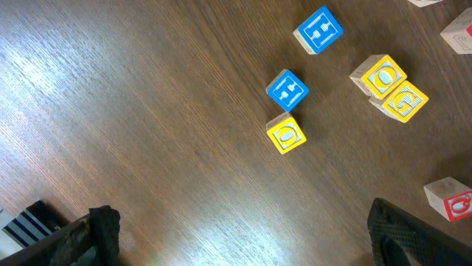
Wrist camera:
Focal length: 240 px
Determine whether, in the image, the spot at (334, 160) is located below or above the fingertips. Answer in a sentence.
The spot at (334, 160) appears above the fingertips in the image.
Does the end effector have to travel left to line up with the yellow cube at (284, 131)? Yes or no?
No
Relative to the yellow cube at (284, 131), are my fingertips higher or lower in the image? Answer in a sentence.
The fingertips are lower in the image.
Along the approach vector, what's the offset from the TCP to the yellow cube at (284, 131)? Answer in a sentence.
Ignoring sideways offset, the yellow cube at (284, 131) is ahead of the fingertips along the approach axis by 5.9in.
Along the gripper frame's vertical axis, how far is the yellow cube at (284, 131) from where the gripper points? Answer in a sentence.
The gripper's vertical error to the yellow cube at (284, 131), expressed in its own frame, is 1.3in down.
